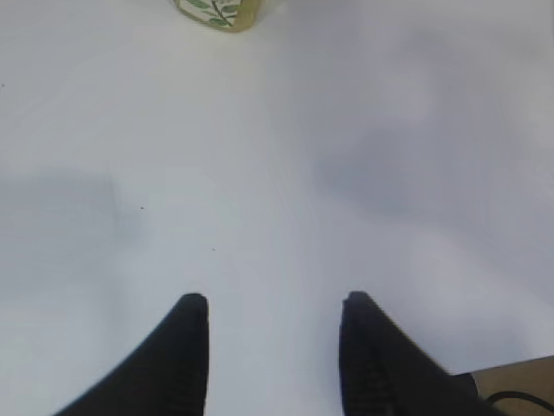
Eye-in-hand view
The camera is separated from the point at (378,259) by 35.2 centimetres.
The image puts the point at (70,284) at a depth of 31.1 centimetres.
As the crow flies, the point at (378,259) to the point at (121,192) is 17.6 centimetres.
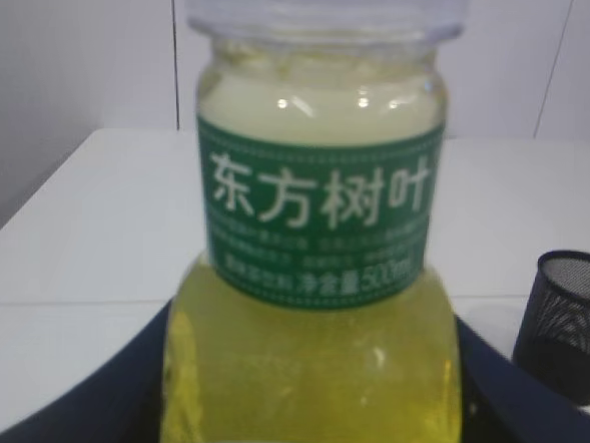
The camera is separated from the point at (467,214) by 75.0 centimetres.
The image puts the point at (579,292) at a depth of 45.8 centimetres.
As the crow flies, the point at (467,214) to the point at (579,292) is 30.1 centimetres.
